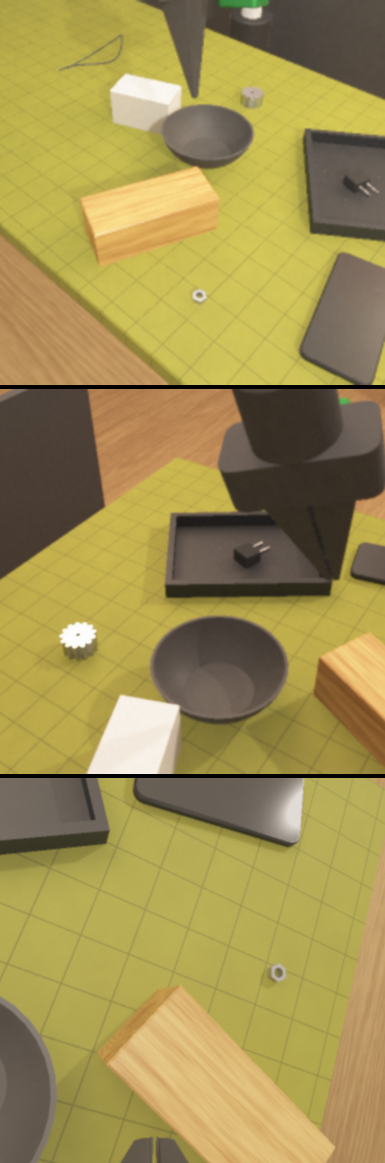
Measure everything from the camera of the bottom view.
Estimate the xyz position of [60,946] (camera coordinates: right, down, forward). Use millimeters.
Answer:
(-91, -16, 228)

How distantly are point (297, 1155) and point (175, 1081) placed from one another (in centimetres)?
9.1

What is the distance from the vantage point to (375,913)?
4.286 ft

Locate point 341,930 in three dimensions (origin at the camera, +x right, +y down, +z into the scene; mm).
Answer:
(132, -36, 317)

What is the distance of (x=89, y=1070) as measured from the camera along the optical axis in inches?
8.92

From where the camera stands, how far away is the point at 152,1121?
0.239 meters

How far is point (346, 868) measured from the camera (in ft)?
1.073

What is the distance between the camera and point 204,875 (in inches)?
10.78

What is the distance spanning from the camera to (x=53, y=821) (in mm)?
232

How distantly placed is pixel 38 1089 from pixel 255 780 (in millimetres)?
286

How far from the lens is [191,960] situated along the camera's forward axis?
26.2cm

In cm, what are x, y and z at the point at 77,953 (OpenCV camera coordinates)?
(-8.0, -1.2, 23.2)

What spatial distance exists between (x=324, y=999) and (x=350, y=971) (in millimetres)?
39

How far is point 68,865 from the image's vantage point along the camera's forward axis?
236 mm

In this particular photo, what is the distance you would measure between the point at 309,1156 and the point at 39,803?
291 mm

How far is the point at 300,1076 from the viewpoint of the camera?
0.286 metres
